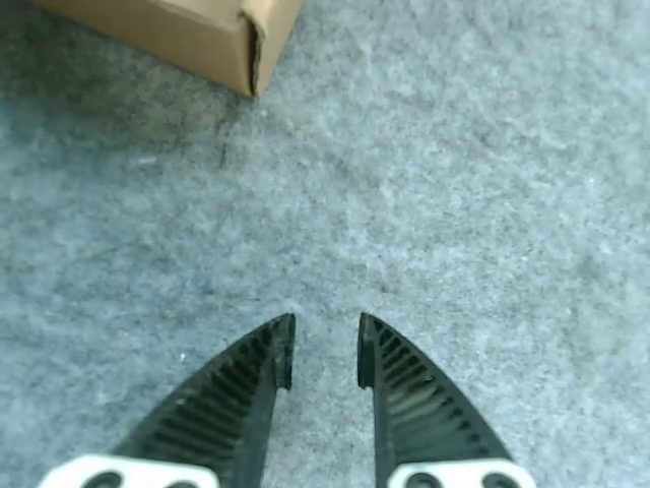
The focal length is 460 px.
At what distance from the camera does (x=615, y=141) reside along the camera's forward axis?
15.4 cm

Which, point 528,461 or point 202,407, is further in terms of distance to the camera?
point 528,461

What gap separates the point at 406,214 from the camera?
14.1cm

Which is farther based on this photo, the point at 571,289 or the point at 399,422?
the point at 571,289

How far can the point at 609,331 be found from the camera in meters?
0.147

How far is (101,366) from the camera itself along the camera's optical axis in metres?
0.124

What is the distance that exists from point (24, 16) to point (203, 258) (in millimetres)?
87

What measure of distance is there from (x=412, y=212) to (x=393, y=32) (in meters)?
0.058

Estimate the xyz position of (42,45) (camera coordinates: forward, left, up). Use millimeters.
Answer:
(131, 84, 57)

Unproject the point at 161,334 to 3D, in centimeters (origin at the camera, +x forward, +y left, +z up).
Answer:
(12.7, 4.8, -2.5)

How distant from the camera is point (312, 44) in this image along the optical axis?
0.466ft

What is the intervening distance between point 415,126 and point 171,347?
98mm

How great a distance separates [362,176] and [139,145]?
65 mm

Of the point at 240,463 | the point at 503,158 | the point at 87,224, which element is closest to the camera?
the point at 240,463

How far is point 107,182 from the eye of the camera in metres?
0.129

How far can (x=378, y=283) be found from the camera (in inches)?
5.42

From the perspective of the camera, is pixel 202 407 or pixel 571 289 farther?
pixel 571 289

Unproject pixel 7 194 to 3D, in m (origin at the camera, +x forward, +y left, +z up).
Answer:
(0.125, 0.090, 0.014)

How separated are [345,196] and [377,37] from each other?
2.07 inches

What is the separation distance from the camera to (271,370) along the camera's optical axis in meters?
0.102

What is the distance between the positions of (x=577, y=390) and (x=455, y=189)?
0.241 feet

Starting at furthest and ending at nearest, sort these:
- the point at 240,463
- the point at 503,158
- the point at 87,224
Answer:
the point at 503,158
the point at 87,224
the point at 240,463

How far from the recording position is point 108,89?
13.2cm
